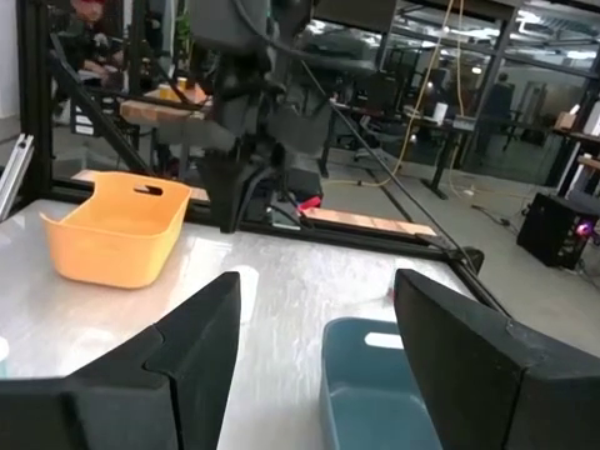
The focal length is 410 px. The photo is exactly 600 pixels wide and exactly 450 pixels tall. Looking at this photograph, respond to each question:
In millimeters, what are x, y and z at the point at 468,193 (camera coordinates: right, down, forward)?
(1858, -353, 4546)

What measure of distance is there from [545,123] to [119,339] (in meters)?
5.196

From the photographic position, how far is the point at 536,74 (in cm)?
442.2

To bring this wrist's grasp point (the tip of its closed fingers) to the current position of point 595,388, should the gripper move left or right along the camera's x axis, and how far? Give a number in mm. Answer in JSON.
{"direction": "right", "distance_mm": 28}

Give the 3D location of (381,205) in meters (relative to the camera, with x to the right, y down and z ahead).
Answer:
(0.737, -0.176, 3.701)

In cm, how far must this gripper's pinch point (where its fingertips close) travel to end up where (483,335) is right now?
4.6

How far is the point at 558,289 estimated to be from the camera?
9.152 feet

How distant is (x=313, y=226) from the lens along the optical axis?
2.471 ft

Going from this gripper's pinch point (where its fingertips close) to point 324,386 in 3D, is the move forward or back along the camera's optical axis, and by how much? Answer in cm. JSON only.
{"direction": "forward", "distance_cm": 23.3}

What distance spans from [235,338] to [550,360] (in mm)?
63

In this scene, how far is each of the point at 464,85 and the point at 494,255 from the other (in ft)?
7.006

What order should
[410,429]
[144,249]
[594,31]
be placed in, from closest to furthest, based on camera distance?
[410,429] → [144,249] → [594,31]

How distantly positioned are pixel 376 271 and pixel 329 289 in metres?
0.118

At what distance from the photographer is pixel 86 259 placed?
448 mm

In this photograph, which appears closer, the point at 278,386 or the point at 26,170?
the point at 278,386

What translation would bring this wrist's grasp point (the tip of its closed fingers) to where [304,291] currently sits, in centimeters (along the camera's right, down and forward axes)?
(-0.1, 7.4, 45.6)

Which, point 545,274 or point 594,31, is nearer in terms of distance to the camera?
point 545,274

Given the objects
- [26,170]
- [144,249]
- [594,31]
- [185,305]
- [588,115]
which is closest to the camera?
[185,305]

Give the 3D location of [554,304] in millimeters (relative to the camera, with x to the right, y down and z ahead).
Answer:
(1573, 491, 2547)

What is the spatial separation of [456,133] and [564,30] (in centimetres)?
159.3

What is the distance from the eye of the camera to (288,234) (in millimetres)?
723

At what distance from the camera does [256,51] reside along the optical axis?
329mm

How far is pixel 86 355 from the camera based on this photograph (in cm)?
37.4

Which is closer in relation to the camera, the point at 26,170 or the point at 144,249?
the point at 144,249

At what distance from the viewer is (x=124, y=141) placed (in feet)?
2.109

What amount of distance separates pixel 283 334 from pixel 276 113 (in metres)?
0.247

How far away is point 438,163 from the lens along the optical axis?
4586 millimetres
